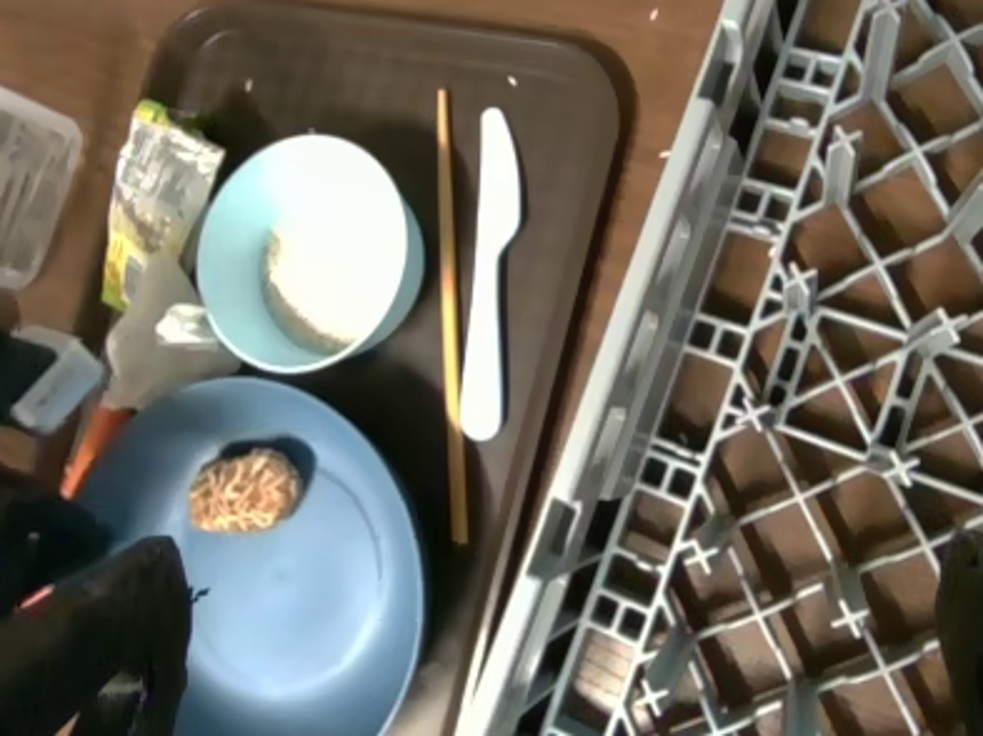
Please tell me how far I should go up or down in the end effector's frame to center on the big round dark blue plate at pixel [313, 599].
down 0.245 m
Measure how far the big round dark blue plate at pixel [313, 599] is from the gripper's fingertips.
0.374 m
